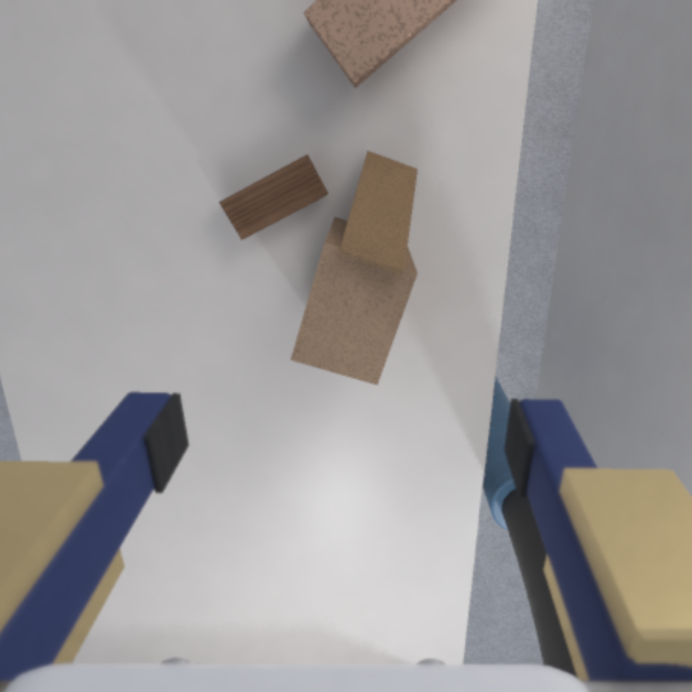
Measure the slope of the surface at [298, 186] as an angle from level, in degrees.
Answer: 0
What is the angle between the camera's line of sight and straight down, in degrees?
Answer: 21
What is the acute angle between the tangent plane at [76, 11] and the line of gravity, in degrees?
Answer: 90
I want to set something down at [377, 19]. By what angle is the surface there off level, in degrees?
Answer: 0
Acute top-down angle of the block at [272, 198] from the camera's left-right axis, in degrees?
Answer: 28
